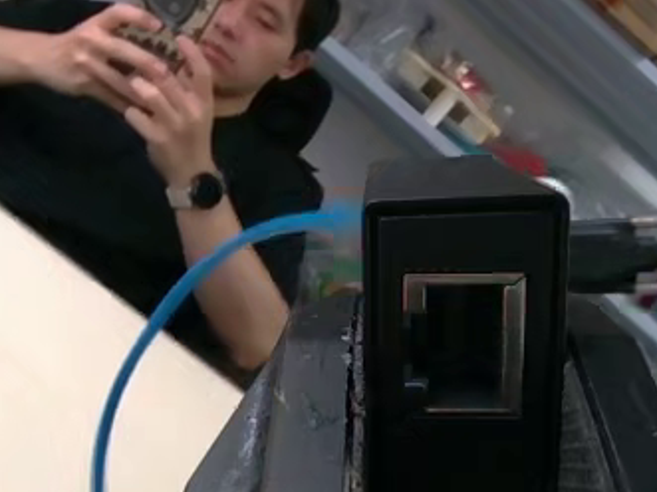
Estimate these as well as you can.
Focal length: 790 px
Question: Could you estimate how far the spot at pixel (116, 14) is from the camera in m? Just the number.
Answer: 0.796

Question: Estimate the true distance between the spot at pixel (266, 54) and the spot at pixel (386, 173). (Unit: m) Just the number.
Answer: 0.986

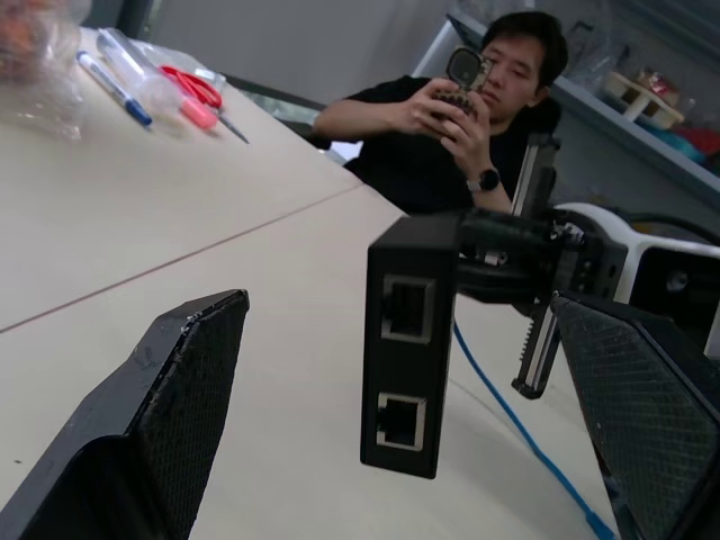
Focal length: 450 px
Question: Could you estimate how far the spot at pixel (419, 266) is from the camera in m? Just the number.
Answer: 0.088

Question: Estimate the true distance between the spot at pixel (654, 385) and the spot at pixel (308, 210). (Unit: m) Just the number.
Answer: 0.460

